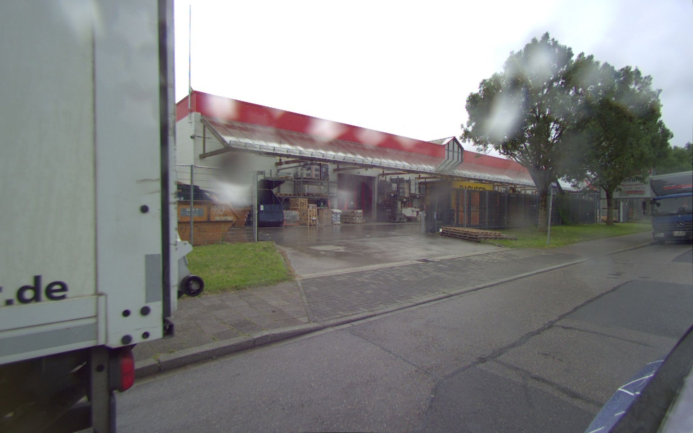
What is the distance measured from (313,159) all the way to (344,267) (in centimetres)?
1712

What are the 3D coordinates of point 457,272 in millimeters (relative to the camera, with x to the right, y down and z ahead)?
(2855, 1427, 8884)

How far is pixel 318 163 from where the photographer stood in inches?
1167

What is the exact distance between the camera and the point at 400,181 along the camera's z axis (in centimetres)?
3695

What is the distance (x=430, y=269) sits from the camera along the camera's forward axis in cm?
895

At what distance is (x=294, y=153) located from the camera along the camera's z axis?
23899mm

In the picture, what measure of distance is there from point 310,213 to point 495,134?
13.1 metres

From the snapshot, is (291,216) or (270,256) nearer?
(270,256)

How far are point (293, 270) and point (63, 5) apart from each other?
7.22 m

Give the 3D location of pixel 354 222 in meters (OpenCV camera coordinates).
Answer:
(1.03, 0.81, 29.96)

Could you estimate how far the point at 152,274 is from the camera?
6.72 m

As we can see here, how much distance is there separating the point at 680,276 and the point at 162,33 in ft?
36.0

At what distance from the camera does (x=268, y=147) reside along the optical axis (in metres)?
22.8

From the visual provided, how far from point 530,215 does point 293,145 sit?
18580 millimetres

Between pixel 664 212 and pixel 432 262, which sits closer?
pixel 432 262

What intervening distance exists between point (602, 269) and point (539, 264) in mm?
1510

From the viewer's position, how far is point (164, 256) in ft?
28.5

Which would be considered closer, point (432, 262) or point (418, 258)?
point (432, 262)

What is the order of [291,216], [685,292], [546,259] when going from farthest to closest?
[291,216], [546,259], [685,292]

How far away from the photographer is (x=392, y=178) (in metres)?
37.5

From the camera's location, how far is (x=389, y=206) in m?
37.6

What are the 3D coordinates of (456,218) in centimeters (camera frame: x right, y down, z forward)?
(644, 30, 2023)

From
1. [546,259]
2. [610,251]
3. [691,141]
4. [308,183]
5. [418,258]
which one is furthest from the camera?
[691,141]
